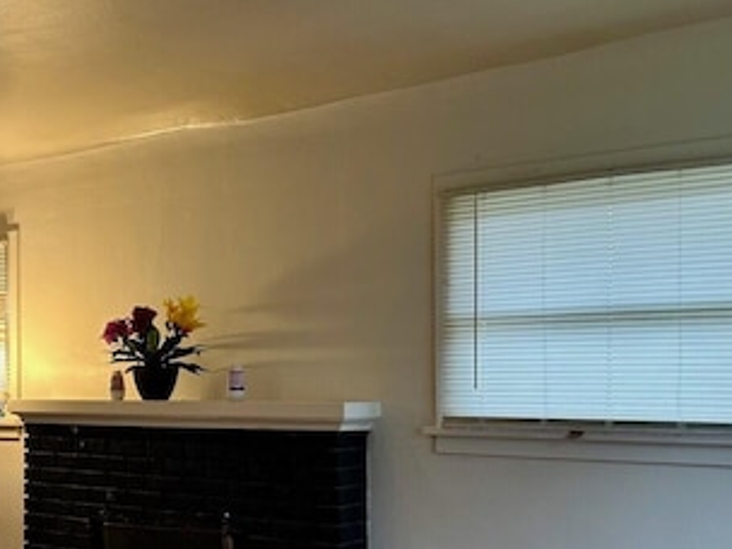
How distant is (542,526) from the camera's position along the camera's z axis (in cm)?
366

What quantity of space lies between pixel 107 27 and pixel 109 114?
3.57ft

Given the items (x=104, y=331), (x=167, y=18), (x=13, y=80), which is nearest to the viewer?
(x=167, y=18)

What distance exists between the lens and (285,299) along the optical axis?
4.28m

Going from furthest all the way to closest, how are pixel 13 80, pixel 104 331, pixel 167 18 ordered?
1. pixel 104 331
2. pixel 13 80
3. pixel 167 18

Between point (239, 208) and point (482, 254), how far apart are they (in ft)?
3.68

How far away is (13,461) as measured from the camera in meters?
5.02

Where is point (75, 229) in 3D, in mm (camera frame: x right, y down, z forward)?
(-1355, -209, 4921)

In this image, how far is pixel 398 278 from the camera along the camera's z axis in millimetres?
4023

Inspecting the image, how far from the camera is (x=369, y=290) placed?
4.09 meters

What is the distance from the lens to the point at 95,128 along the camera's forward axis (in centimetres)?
456

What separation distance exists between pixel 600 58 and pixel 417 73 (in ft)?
2.03

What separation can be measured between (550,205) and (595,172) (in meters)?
0.19

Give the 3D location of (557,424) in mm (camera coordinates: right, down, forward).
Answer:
(636, 508, 3646)

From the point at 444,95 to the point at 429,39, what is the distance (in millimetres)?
484

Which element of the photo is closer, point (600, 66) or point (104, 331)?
point (600, 66)

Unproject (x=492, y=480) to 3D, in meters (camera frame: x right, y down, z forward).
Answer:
(0.44, 0.72, 3.77)

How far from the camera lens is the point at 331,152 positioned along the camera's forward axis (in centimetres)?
422

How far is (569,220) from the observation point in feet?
12.1

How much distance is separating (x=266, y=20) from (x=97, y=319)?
2054 mm

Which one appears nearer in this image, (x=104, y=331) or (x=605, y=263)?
(x=605, y=263)

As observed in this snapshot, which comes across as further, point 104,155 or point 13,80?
point 104,155

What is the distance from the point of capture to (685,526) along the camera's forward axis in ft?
11.2
